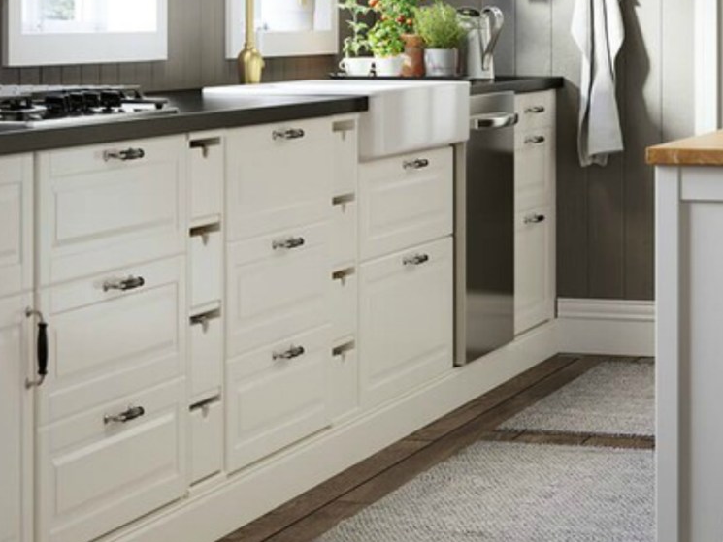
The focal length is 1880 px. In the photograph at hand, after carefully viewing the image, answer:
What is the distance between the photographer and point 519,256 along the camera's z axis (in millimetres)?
6265

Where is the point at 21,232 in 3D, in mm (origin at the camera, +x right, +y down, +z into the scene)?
(-582, -66, 3222)

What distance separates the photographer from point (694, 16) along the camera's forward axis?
21.1ft

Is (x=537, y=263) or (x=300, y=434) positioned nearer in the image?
(x=300, y=434)

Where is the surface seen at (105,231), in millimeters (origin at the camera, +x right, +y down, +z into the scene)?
(-479, -74, 3515)

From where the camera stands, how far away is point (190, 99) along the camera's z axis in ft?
15.1

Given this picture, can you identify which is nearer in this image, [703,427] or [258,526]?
[703,427]

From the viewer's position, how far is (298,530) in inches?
165

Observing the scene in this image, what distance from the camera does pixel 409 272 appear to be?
17.2ft

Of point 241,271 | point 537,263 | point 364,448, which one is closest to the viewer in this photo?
point 241,271

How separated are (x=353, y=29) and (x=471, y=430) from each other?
175 centimetres

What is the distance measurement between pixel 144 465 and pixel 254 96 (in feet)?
4.14

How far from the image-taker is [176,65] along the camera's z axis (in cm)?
520

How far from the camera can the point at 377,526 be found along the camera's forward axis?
4.24 metres

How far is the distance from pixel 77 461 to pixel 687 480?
111cm

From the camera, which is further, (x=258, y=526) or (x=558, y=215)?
(x=558, y=215)

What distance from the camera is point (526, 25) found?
6657 mm

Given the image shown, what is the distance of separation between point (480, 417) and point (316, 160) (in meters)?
1.32

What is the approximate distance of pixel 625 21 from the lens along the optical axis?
652 centimetres

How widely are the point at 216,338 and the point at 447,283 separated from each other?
1.64m

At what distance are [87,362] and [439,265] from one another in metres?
2.16

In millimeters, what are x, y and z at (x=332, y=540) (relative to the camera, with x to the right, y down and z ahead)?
(-64, 590, 4108)

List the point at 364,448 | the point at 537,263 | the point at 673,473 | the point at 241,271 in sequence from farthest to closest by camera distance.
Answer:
the point at 537,263 > the point at 364,448 > the point at 241,271 > the point at 673,473
